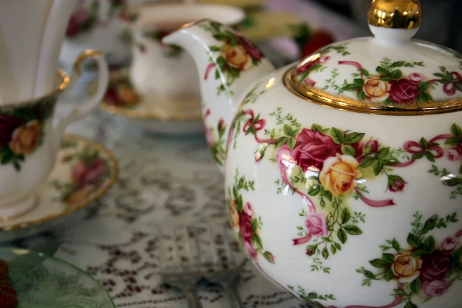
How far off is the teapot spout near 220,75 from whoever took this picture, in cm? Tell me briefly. Approximately 41.0 cm.
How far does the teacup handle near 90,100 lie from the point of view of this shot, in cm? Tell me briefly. That's 47.9 cm.
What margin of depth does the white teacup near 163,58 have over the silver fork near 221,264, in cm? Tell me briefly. Around 16.0 cm deeper.
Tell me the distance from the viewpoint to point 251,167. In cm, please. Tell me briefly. Depth: 36.4 cm.
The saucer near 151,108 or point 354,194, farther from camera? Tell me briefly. The saucer near 151,108 lies farther out.
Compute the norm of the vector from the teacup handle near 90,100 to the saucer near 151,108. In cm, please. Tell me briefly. Roughly 10.6 cm.
